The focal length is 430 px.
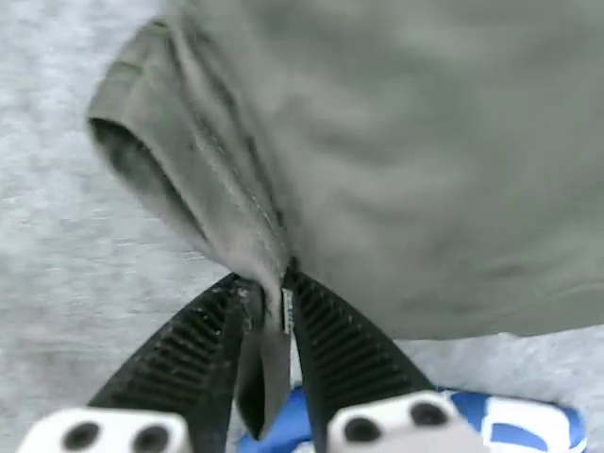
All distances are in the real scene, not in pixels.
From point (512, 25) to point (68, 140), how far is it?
0.499 ft

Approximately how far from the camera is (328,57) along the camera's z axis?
13.1cm

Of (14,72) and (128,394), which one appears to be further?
(14,72)

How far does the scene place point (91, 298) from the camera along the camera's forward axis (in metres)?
0.188

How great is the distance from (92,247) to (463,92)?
15.1cm

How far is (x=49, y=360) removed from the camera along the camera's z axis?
20.5 cm

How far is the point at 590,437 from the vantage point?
0.237 m

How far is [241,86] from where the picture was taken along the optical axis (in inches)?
5.30

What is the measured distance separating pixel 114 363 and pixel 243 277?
119 millimetres

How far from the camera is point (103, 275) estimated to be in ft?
0.597

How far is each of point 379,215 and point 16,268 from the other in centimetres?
15.0

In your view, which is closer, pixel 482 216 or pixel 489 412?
pixel 482 216

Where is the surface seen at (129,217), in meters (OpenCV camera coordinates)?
(-0.066, -0.001, 0.170)

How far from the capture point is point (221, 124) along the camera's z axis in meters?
0.139

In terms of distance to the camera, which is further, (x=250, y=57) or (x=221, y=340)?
(x=250, y=57)

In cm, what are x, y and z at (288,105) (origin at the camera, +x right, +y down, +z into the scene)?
(-0.3, -3.7, 13.7)

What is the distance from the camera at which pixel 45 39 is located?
0.139 m
